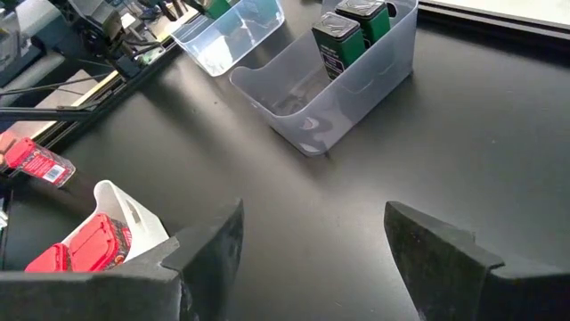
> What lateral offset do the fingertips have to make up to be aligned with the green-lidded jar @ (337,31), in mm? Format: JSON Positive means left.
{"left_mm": -42}
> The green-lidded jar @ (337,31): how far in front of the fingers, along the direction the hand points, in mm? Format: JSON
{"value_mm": 245}
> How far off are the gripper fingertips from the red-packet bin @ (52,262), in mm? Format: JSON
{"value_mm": 315}
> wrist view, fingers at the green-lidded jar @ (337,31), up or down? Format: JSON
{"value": "up"}
